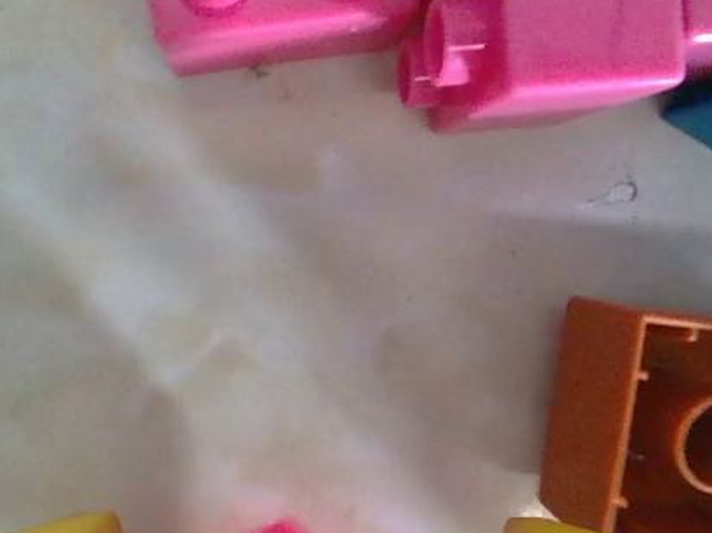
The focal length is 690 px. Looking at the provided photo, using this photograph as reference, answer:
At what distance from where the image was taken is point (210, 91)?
0.10 m

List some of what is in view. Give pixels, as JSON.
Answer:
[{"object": "hollow-side-up brown brick", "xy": [700, 434]}]

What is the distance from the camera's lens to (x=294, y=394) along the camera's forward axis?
0.335ft

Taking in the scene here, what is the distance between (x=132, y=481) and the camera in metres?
0.10

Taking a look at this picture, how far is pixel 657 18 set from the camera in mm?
73

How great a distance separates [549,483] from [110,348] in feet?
0.23

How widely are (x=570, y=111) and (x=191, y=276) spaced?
0.06m

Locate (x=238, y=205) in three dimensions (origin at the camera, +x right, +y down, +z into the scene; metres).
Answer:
(-0.017, -0.009, 0.099)

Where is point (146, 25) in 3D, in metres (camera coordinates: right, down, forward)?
(-0.030, -0.034, 0.096)

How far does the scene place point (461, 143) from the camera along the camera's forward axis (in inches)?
4.09

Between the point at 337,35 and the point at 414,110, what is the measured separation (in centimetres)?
1.9

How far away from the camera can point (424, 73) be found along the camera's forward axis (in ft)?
0.29

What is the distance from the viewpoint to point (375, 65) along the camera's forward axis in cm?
10.1

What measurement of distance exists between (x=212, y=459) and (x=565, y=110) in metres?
0.07

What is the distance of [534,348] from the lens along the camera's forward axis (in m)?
0.11
